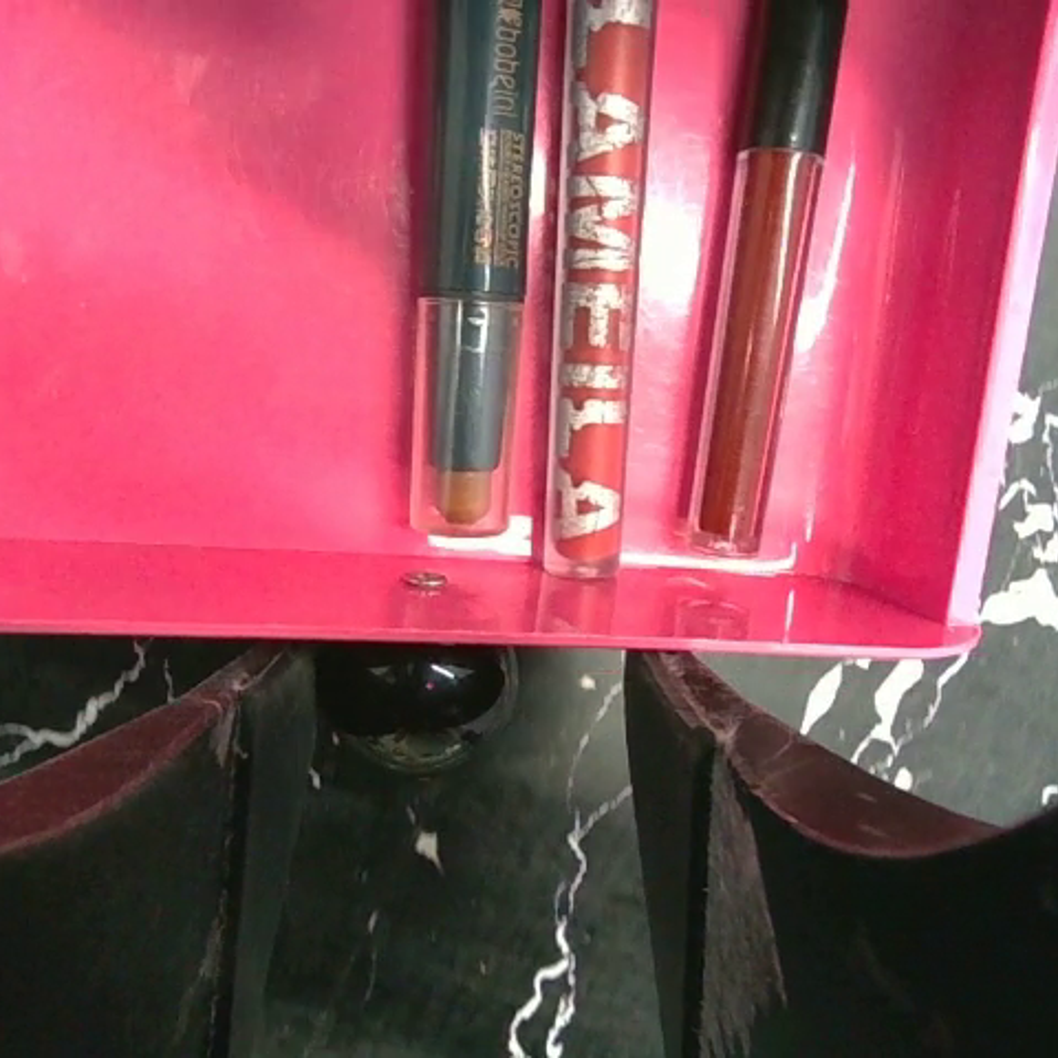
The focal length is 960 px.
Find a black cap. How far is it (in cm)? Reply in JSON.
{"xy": [792, 82], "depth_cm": 15.1}
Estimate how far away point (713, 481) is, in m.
0.162
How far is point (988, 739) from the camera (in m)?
0.199
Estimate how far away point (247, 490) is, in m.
0.160
